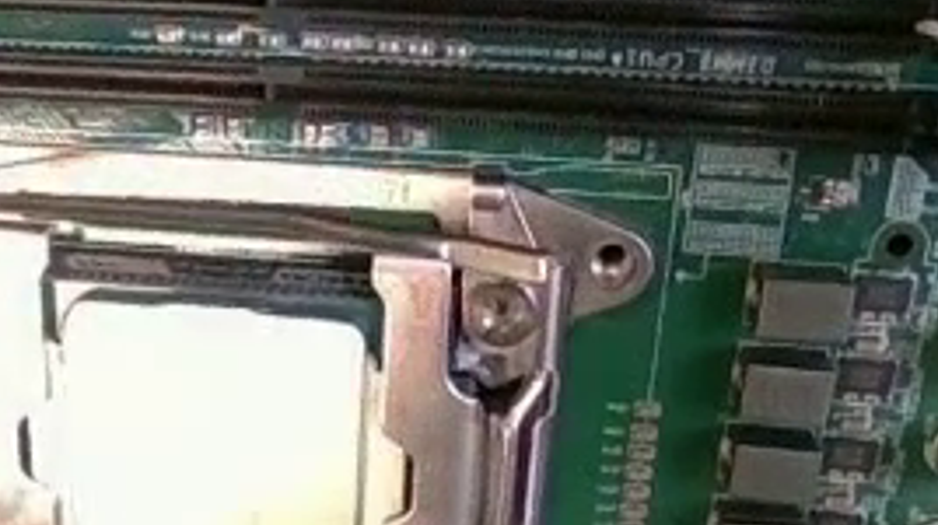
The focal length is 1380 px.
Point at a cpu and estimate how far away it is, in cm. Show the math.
Position in the image: (215, 460)
Edge pixels: (34, 441), (365, 474)
Apparent size = √((365 - 34)² + (474 - 441)²) = 333 px
Physical size ≈ 4.4 cm
Distance = focal length × physical size / apparent size = 1380 × 4.4 / 333 = 18.2 cm
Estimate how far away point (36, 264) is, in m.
0.17
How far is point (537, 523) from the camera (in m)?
0.17
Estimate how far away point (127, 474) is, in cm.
17.8
